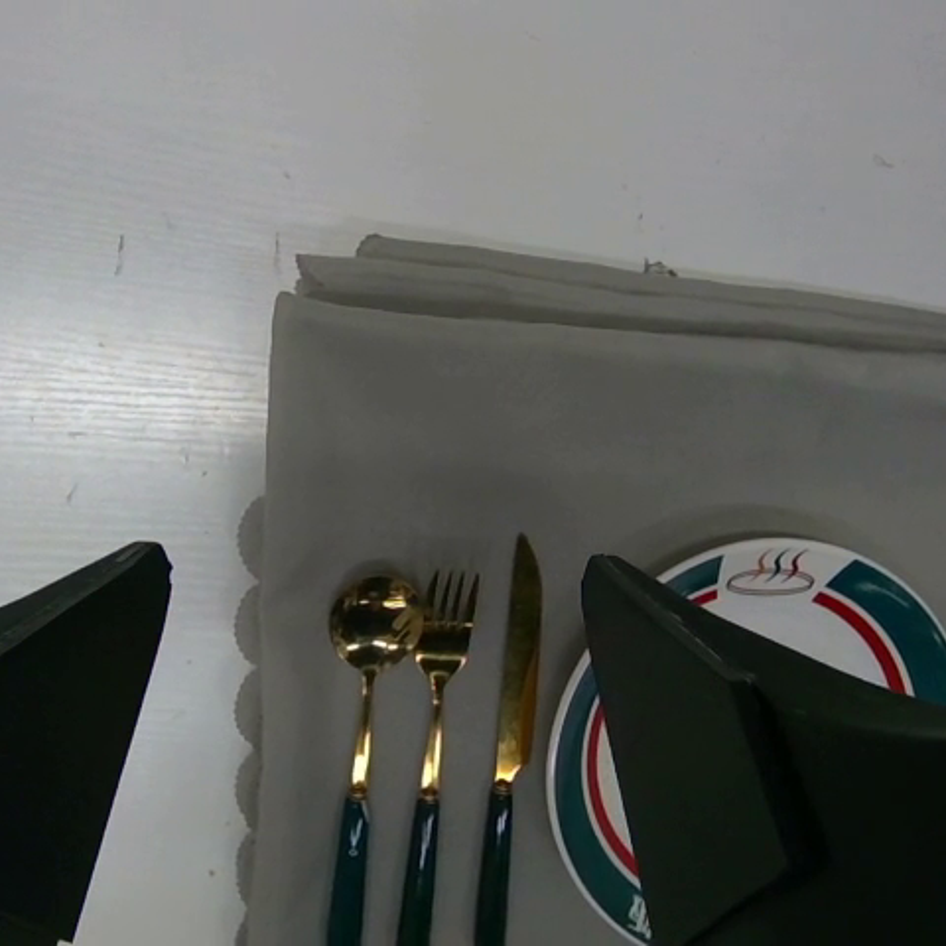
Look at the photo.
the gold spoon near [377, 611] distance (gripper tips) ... 17.3 centimetres.
